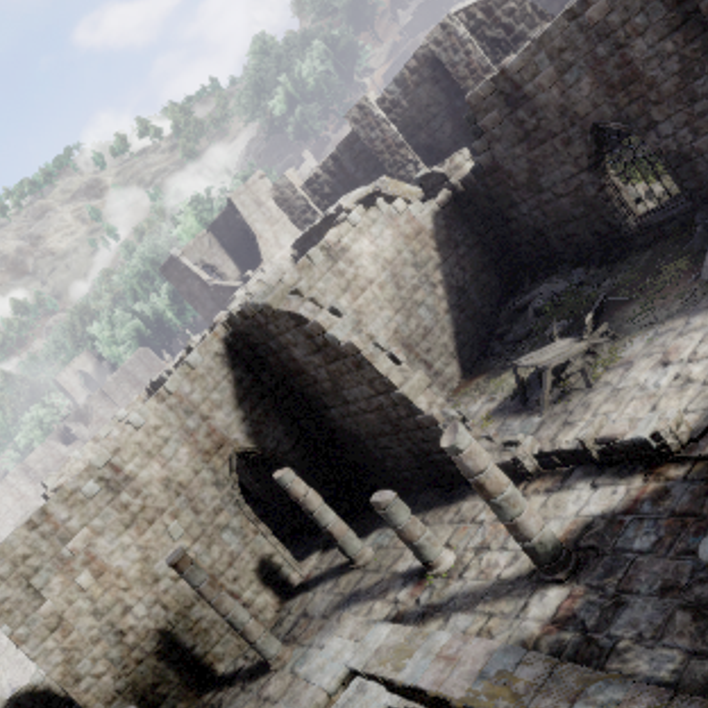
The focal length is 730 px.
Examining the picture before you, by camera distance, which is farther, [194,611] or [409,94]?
[409,94]

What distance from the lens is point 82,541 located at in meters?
17.9

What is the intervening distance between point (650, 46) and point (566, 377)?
25.9ft

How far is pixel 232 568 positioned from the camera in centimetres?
1991

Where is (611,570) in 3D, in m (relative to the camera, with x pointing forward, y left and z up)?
(12.29, -4.19, -3.67)

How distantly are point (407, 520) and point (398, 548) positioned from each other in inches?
118

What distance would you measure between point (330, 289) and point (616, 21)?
31.2 ft

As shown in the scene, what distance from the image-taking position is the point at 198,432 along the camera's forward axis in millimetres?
20375

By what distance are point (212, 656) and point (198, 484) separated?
4.93m

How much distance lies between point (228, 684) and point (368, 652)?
6004 millimetres

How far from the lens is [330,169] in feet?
118

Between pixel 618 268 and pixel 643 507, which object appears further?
pixel 618 268

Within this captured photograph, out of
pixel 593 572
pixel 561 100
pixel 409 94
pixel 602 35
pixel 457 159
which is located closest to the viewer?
pixel 593 572

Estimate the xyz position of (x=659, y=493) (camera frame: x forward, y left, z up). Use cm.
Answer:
(1332, -521, -255)

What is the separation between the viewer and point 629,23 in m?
20.3

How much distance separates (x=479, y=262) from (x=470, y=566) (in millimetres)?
13719

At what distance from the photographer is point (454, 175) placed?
86.6ft

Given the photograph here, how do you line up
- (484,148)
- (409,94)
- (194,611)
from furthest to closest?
(409,94), (484,148), (194,611)

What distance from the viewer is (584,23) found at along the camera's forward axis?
20.9m

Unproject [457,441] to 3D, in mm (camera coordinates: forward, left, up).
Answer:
(12391, -1640, -1539)

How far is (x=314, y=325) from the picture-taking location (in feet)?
59.4

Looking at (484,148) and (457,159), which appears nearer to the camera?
(484,148)

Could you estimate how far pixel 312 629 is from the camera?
17591 mm
